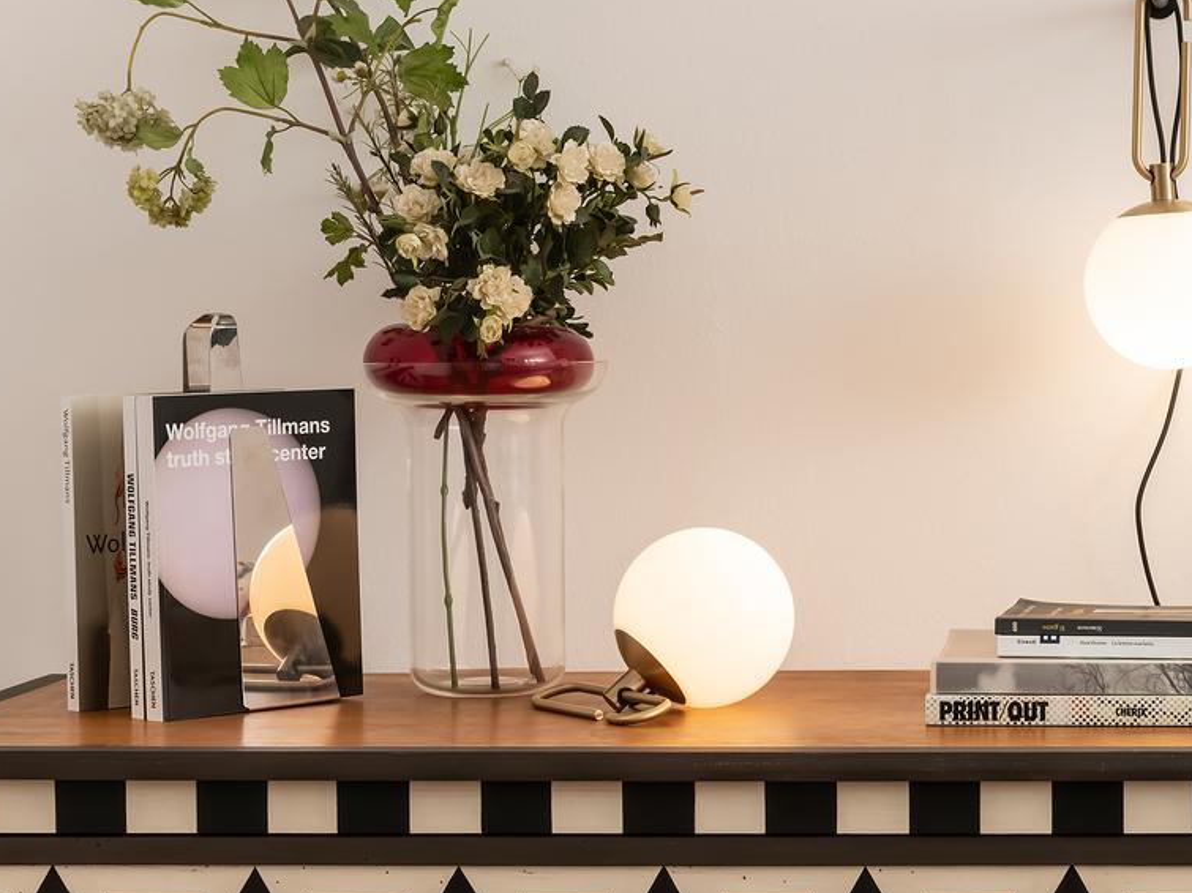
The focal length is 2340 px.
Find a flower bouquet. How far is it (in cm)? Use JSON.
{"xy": [425, 242], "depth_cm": 171.5}
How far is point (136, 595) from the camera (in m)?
1.726
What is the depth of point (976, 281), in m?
1.947
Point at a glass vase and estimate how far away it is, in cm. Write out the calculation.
Pixel: (485, 502)
Opposite edges: (471, 347), (485, 696)
Apparent size = sqrt((485 - 471)^2 + (696 - 347)^2) = 349 px
Real size ≈ 26.8 cm
Depth = focal length * real size / apparent size = 2340 * 26.8 / 349 = 179.7 cm
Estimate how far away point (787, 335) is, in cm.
195.7
